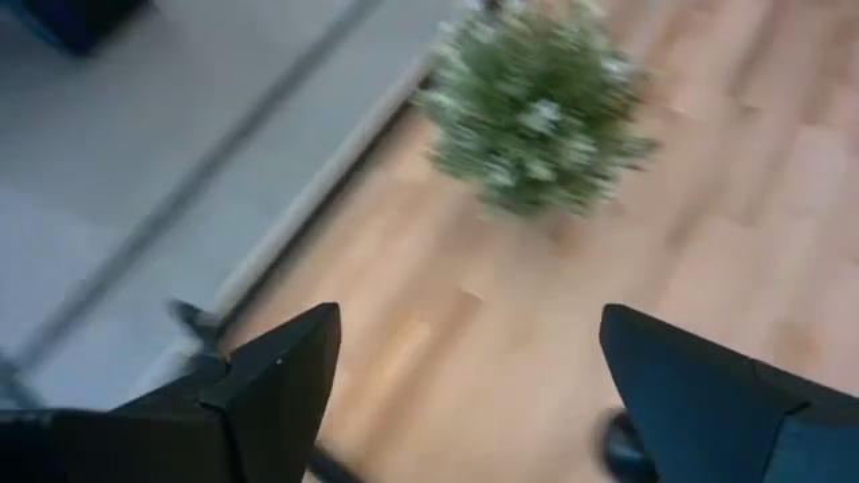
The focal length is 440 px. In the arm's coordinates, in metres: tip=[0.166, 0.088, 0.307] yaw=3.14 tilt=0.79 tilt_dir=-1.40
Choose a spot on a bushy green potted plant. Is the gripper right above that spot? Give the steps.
Bushy green potted plant: at (529, 99)
Spot straight below the gripper: (509, 411)
Error right in the picture ≈ 0.038 m
Error up in the picture ≈ 0.218 m
Picture right, in the arm's axes = (cos(yaw), sin(yaw)) = (cos(3.14), sin(3.14)) = (-1.000, 0.002)
Picture up, in the arm's axes = (-sin(yaw), cos(yaw)) = (-0.002, -1.000)
Move = error right × picture right + error up × picture up = 0.038 × (-1.000, 0.002) + 0.218 × (-0.002, -1.000) = (-0.038, -0.218) m
New position = tip + move = (0.166, 0.088) + (-0.038, -0.218) = (0.128, -0.130) m
Length of the move = √((-0.038)² + (-0.218)²) = 0.221 m
Lined up (within 0.02 m)? 0.221 ≥ 0.02, so no
